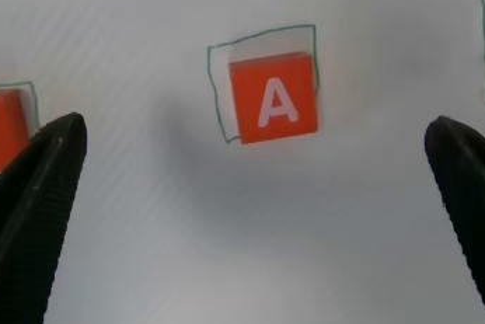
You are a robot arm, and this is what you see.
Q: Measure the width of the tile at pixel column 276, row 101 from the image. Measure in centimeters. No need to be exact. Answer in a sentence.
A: The tile at pixel column 276, row 101 is approximately 3 centimeters in width.
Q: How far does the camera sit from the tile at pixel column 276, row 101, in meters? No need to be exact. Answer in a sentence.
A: From the viewpoint of this photo, the tile at pixel column 276, row 101 is 0.17 meters away.
